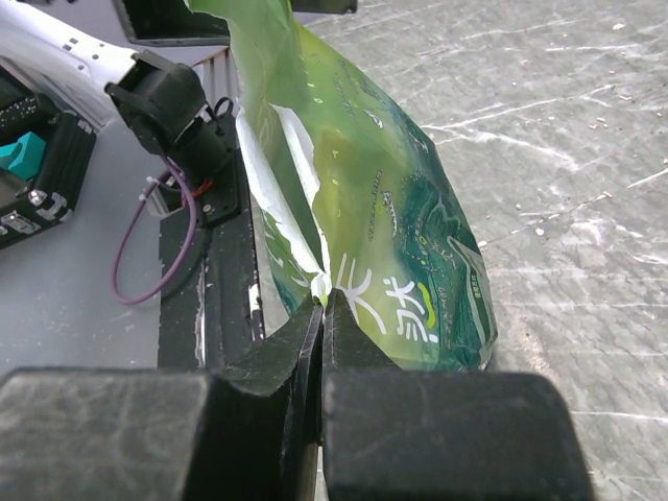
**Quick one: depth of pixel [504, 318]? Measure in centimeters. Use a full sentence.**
The camera is separated from pixel [504, 318] by 30.8 centimeters.

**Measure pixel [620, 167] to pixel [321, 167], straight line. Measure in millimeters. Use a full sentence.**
Taking depth into account, pixel [620, 167] and pixel [321, 167] are 306 millimeters apart.

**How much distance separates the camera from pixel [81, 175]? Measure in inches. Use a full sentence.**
Pixel [81, 175] lies at roughly 25.7 inches from the camera.

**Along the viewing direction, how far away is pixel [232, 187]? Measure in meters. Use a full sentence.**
Along the camera's viewing axis, pixel [232, 187] is 0.496 meters out.

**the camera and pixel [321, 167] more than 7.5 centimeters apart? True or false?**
True

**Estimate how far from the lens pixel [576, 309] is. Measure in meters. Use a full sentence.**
In camera coordinates, pixel [576, 309] has a depth of 0.293 meters.

